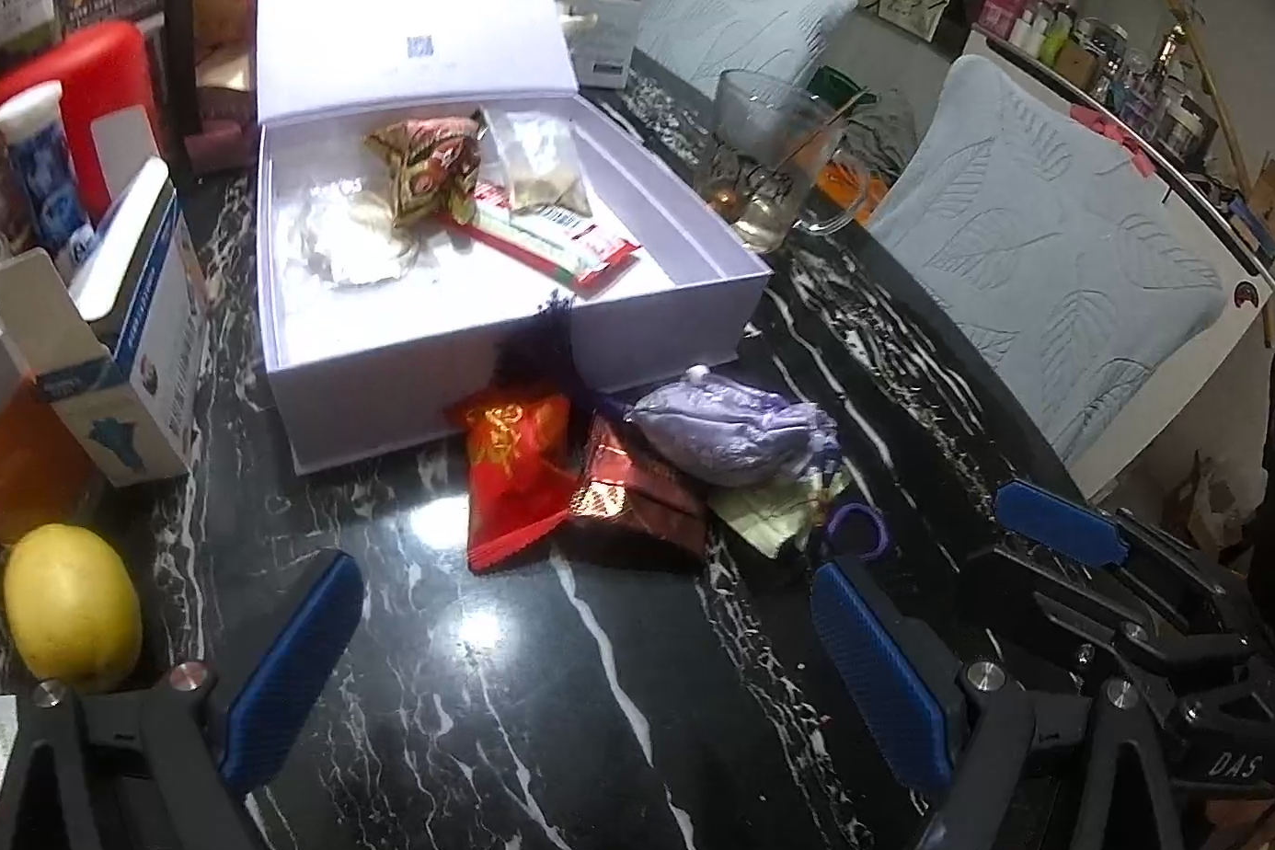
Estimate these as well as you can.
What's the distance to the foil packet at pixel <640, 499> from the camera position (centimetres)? It's about 20.1 cm away.
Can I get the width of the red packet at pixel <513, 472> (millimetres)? It measures about 40 mm.
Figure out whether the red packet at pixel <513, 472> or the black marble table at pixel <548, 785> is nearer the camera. The black marble table is closer.
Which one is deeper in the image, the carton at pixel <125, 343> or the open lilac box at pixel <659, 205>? The open lilac box is further.
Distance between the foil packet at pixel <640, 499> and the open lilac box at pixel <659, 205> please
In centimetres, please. Roughly 19.5 cm.
